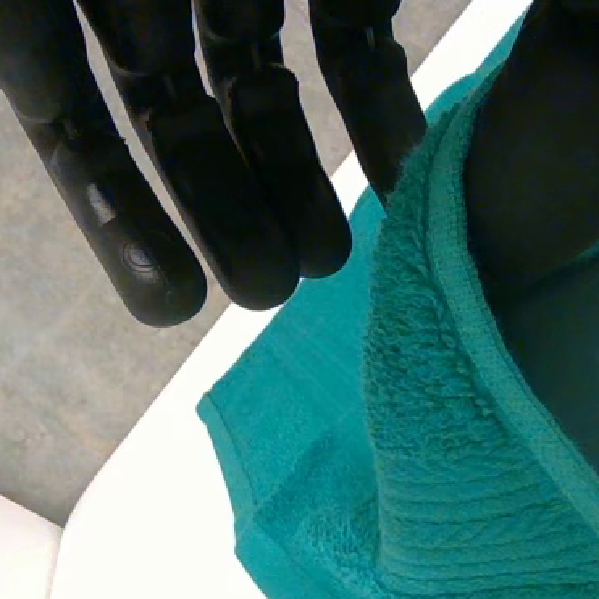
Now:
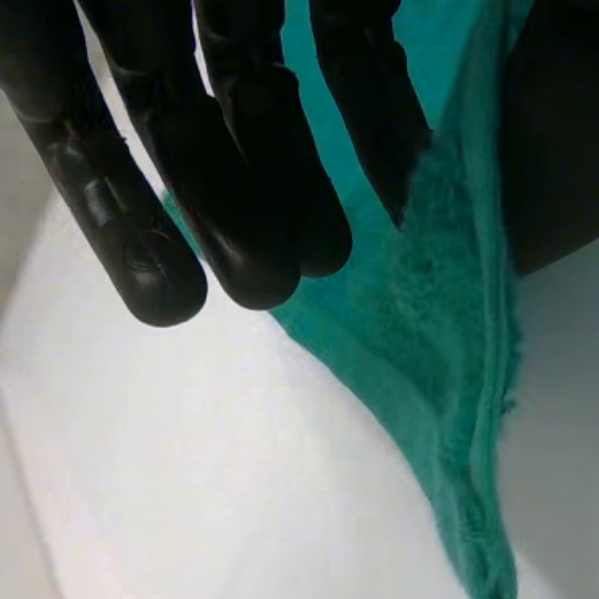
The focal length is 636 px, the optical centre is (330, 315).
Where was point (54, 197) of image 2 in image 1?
[181, 361]
